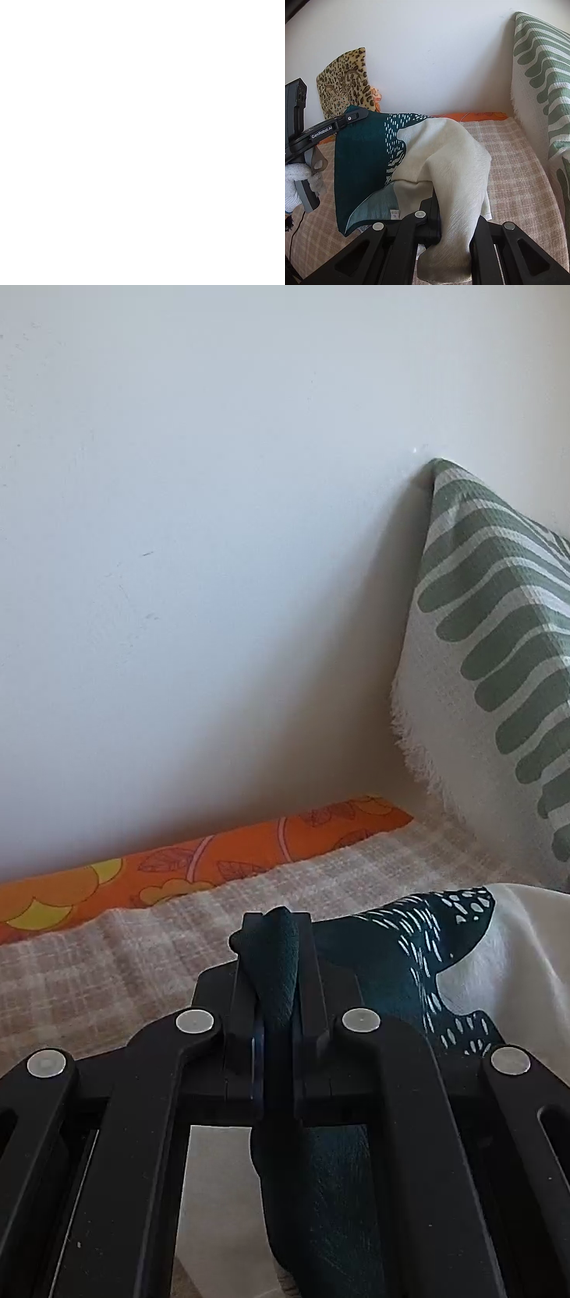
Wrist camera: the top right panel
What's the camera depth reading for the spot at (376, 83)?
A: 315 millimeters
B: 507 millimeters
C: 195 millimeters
B
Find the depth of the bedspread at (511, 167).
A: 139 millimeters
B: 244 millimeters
B
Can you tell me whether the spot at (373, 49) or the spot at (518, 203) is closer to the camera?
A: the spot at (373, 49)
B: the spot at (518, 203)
B
